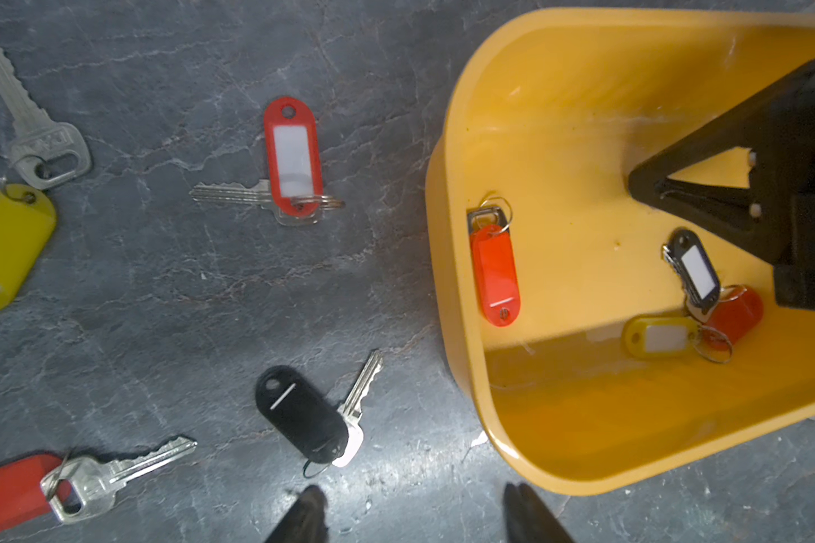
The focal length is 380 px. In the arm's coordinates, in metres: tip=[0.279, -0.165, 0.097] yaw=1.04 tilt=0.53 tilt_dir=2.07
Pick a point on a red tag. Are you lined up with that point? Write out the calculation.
Red tag: at (289, 117)
Where the gripper would land: (361, 396)
Offset right in the picture: about -0.031 m
Offset up in the picture: about 0.120 m
Picture right, in the arm's axes = (cos(yaw), sin(yaw)) = (cos(1.04), sin(1.04)) = (0.506, 0.862)
Picture up, in the arm's axes = (-sin(yaw), cos(yaw)) = (-0.862, 0.506)
Move = offset right * picture right + offset up * picture up = -0.031 * (0.506, 0.862) + 0.120 * (-0.862, 0.506) = (-0.119, 0.034) m
New position = tip + move = (0.279, -0.165) + (-0.119, 0.034) = (0.160, -0.131) m
Distance to move = sqrt((-0.119)^2 + 0.034^2) = 0.124 m
Lined up (within 0.02 m)? 0.124 >= 0.02, so no
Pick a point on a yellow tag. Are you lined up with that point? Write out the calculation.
Yellow tag: at (653, 335)
Where the gripper would land: (361, 396)
Offset right in the picture: about 0.169 m
Offset up in the picture: about 0.020 m
Picture right, in the arm's axes = (cos(yaw), sin(yaw)) = (cos(1.04), sin(1.04)) = (0.506, 0.862)
Picture up, in the arm's axes = (-sin(yaw), cos(yaw)) = (-0.862, 0.506)
Move = offset right * picture right + offset up * picture up = 0.169 * (0.506, 0.862) + 0.020 * (-0.862, 0.506) = (0.068, 0.156) m
New position = tip + move = (0.279, -0.165) + (0.068, 0.156) = (0.347, -0.009) m
Distance to move = sqrt(0.068^2 + 0.156^2) = 0.170 m
Lined up (within 0.02 m)? 0.170 >= 0.02, so no
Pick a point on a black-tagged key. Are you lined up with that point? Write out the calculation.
Black-tagged key: at (292, 406)
Where the gripper would land: (361, 396)
Offset right in the picture: about -0.031 m
Offset up in the picture: about -0.001 m
Picture right, in the arm's axes = (cos(yaw), sin(yaw)) = (cos(1.04), sin(1.04)) = (0.506, 0.862)
Picture up, in the arm's axes = (-sin(yaw), cos(yaw)) = (-0.862, 0.506)
Move = offset right * picture right + offset up * picture up = -0.031 * (0.506, 0.862) + (-0.001) * (-0.862, 0.506) = (-0.015, -0.027) m
New position = tip + move = (0.279, -0.165) + (-0.015, -0.027) = (0.264, -0.192) m
Distance to move = sqrt((-0.015)^2 + (-0.027)^2) = 0.031 m
Lined up (within 0.02 m)? 0.031 >= 0.02, so no
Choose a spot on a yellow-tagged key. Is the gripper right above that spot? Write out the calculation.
Yellow-tagged key: at (10, 230)
Where the gripper would land: (361, 396)
Offset right in the picture: about -0.131 m
Offset up in the picture: about 0.071 m
Picture right, in the arm's axes = (cos(yaw), sin(yaw)) = (cos(1.04), sin(1.04)) = (0.506, 0.862)
Picture up, in the arm's axes = (-sin(yaw), cos(yaw)) = (-0.862, 0.506)
Move = offset right * picture right + offset up * picture up = -0.131 * (0.506, 0.862) + 0.071 * (-0.862, 0.506) = (-0.127, -0.077) m
New position = tip + move = (0.279, -0.165) + (-0.127, -0.077) = (0.152, -0.242) m
Distance to move = sqrt((-0.127)^2 + (-0.077)^2) = 0.149 m
Lined up (within 0.02 m)? 0.149 >= 0.02, so no
